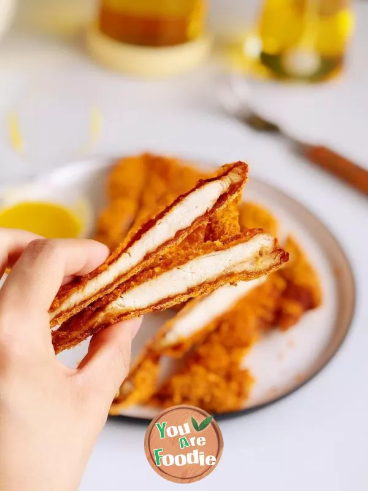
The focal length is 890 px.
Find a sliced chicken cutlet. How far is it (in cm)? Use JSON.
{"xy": [177, 283], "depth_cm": 44.9}
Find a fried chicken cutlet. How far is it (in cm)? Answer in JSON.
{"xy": [151, 241], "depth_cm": 43.7}
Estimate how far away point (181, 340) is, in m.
0.54
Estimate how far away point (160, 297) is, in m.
0.45
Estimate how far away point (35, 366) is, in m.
0.39
